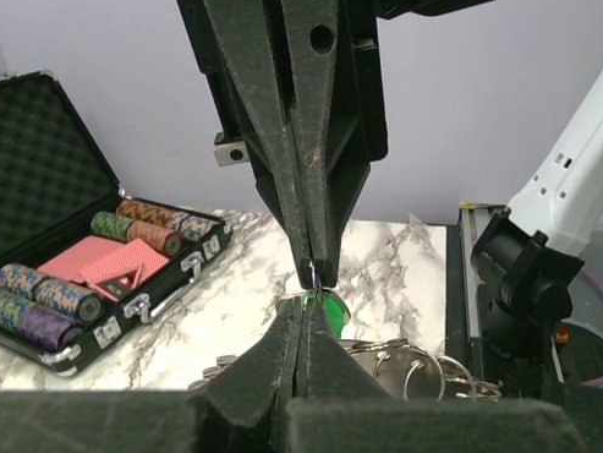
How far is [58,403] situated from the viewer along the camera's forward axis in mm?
34

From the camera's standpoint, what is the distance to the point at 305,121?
0.521 ft

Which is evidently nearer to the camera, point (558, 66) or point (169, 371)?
point (169, 371)

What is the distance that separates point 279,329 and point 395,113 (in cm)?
63.1

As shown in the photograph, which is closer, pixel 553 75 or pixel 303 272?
pixel 303 272

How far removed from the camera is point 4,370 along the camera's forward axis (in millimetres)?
517

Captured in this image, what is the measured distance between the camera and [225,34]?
161mm

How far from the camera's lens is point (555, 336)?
49.9 centimetres

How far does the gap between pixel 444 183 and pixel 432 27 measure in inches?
8.95

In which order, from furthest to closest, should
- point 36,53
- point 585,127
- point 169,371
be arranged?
point 36,53
point 169,371
point 585,127

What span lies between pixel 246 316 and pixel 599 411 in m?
0.379

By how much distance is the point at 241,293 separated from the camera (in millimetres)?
607

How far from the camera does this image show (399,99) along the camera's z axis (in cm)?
69.1

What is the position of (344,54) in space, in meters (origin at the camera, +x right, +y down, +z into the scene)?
(0.016, -0.063, 0.178)

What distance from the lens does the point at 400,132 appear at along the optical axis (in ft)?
2.346

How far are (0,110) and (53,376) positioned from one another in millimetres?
380

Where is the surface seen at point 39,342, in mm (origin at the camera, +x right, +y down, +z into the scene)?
(-274, 121, 505)

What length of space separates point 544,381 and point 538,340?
39 millimetres

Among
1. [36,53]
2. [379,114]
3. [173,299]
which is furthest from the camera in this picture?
[36,53]

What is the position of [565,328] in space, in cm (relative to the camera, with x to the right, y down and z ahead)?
(29.8, 11.5, 51.7)

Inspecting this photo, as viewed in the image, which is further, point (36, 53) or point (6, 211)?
point (36, 53)

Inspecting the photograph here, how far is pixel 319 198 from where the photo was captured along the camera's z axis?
0.155 metres

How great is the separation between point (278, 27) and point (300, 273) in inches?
3.26
